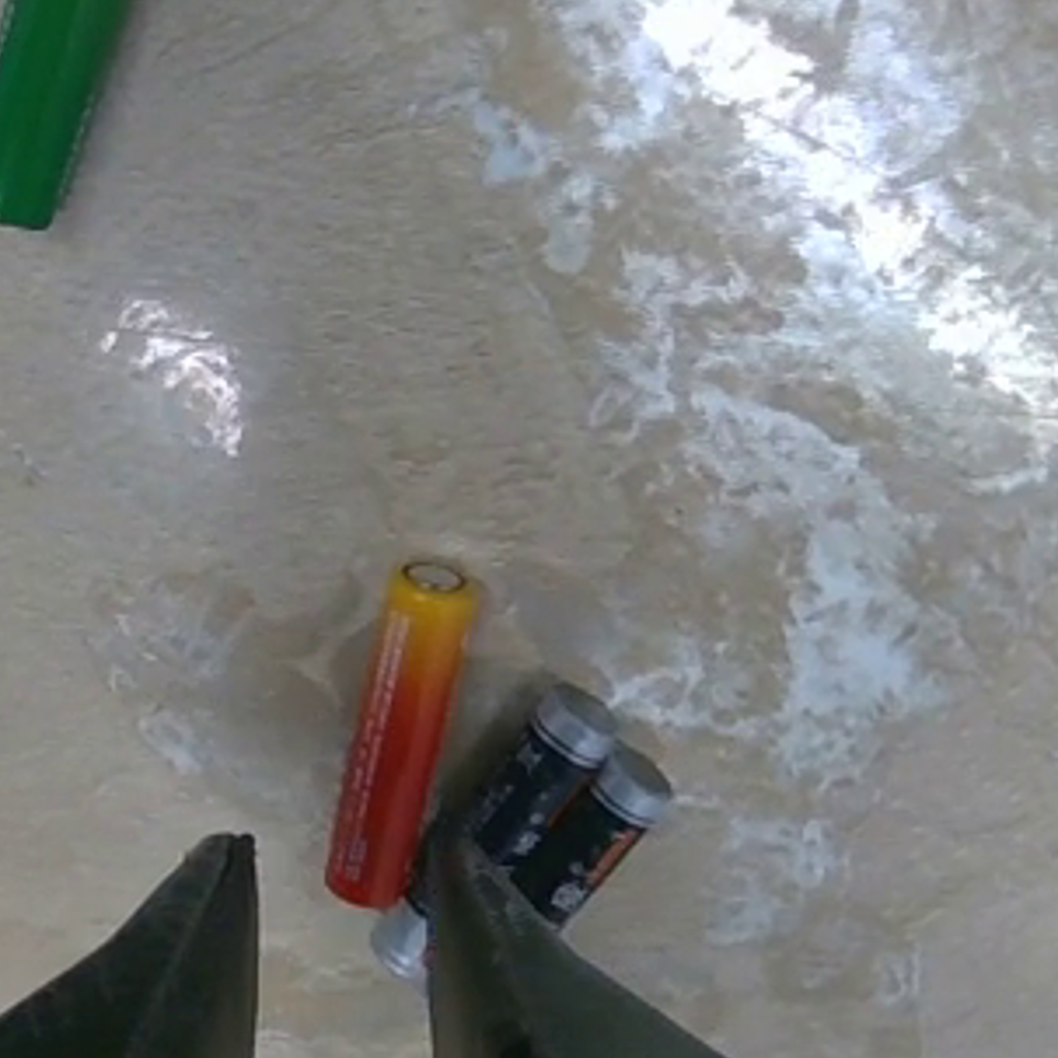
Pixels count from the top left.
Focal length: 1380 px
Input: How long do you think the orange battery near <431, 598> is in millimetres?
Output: 43 mm
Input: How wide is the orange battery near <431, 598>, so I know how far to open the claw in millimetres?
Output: 10 mm
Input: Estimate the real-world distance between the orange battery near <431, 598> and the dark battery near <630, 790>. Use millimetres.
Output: 34 mm
